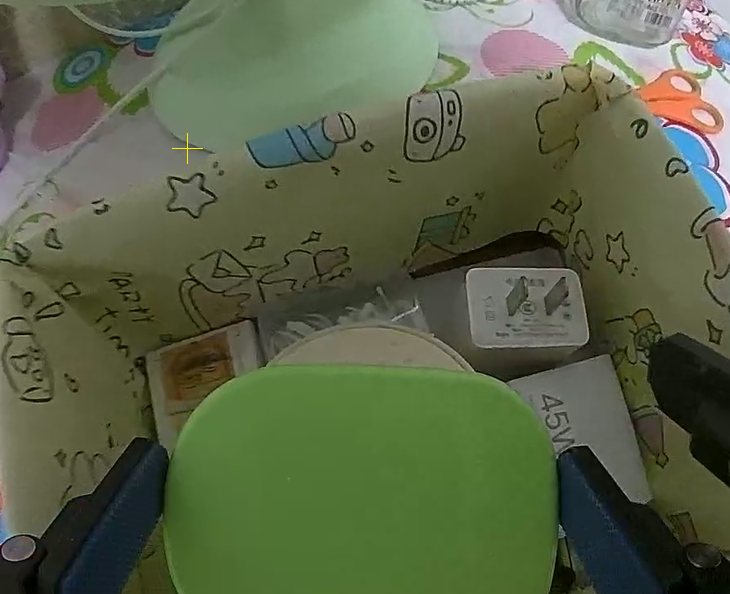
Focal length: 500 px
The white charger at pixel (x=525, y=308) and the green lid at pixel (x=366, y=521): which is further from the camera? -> The white charger
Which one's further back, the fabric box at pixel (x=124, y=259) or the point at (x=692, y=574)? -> The fabric box at pixel (x=124, y=259)
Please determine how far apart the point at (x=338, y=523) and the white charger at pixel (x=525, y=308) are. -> 0.087 metres
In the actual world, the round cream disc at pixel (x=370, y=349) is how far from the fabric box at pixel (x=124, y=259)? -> 0.076 metres
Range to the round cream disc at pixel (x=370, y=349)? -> 0.147 metres
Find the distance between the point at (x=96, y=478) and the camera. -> 0.123 metres
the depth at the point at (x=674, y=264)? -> 0.124 metres
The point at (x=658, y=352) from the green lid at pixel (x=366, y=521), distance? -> 0.072 metres
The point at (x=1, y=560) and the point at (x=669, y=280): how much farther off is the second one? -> 0.067 metres
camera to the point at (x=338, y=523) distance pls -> 0.099 metres
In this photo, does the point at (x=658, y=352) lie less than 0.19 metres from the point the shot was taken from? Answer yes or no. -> Yes
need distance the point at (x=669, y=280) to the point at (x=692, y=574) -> 0.093 metres
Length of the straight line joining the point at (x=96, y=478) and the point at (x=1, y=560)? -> 0.064 metres
